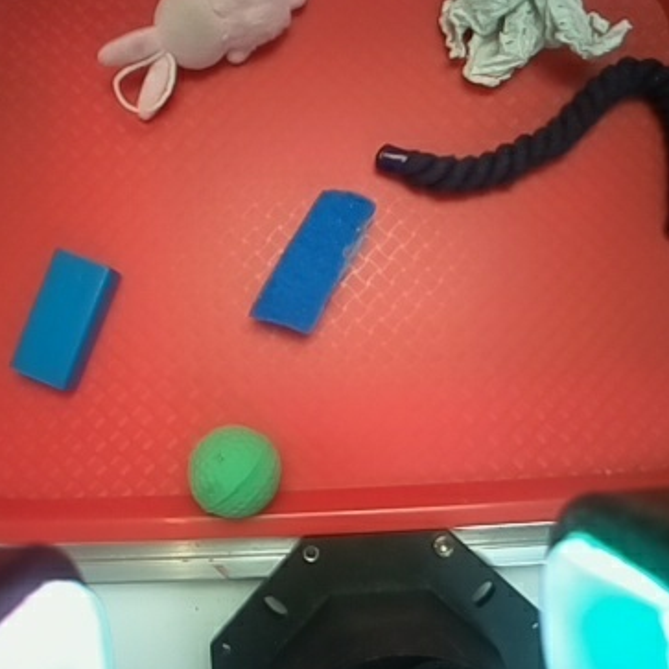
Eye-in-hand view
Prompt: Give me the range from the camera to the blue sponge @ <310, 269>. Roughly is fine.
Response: 28 cm

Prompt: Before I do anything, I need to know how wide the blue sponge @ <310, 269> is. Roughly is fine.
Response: 3 cm

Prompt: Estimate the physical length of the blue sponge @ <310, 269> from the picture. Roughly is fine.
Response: 7 cm

